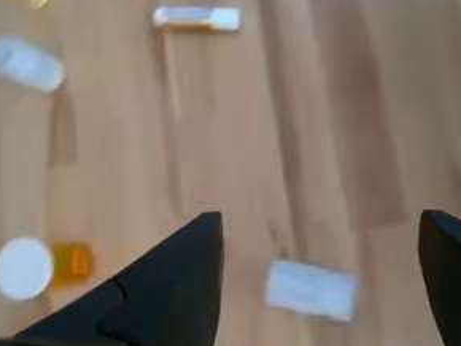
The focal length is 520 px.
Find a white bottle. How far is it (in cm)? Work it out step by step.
Location: (309, 286)
Opposite edges: (267, 281), (354, 299)
Apparent size = sqrt((354 - 267)**2 + (299 - 281)**2) = 89 px
Real size ~ 6.3 cm
Distance = focal length * real size / apparent size = 520 * 6.3 / 89 = 36.8 cm
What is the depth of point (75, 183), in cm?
45.1
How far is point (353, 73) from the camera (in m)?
0.41
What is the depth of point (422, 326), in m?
0.37
